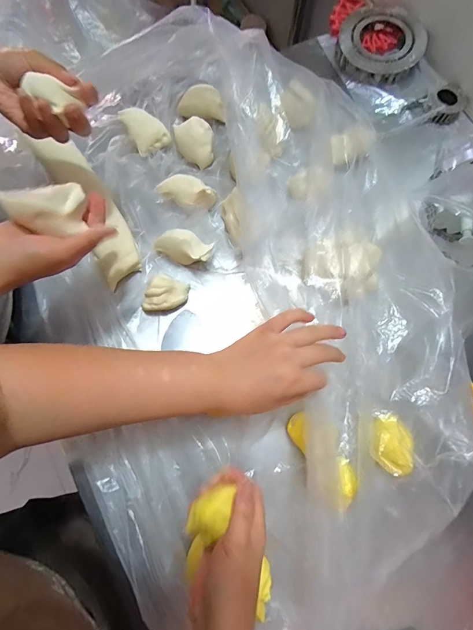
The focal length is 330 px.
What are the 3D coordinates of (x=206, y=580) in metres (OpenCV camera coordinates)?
(-0.026, 0.228, 0.282)

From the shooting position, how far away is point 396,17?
1.850 ft

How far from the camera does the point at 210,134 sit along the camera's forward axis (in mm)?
507

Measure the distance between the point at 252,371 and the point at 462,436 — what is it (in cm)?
23.8

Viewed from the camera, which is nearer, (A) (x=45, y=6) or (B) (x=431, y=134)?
(B) (x=431, y=134)

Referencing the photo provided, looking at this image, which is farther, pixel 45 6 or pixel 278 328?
pixel 45 6

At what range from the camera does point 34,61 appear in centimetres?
33.3

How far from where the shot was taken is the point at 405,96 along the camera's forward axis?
1.817 feet

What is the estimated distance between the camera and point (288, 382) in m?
0.306

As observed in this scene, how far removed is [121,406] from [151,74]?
0.511m

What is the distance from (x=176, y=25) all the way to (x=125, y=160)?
0.184m

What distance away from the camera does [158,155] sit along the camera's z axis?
0.495 m

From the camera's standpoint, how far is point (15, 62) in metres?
0.342

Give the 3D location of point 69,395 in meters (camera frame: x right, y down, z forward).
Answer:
(-0.138, 0.066, 0.272)

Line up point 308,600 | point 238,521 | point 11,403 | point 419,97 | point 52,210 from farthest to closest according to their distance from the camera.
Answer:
1. point 419,97
2. point 308,600
3. point 52,210
4. point 238,521
5. point 11,403

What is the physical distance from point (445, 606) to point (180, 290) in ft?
1.668

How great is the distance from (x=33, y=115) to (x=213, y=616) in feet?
1.623

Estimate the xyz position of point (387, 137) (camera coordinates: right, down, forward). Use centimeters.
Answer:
(25.0, -29.4, 54.4)

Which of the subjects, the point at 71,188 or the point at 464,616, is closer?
the point at 71,188

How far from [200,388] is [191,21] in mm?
441

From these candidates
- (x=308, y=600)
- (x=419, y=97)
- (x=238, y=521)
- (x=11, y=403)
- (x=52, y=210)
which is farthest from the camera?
(x=419, y=97)

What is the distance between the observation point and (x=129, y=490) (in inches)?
15.71

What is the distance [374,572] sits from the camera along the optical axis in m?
0.368
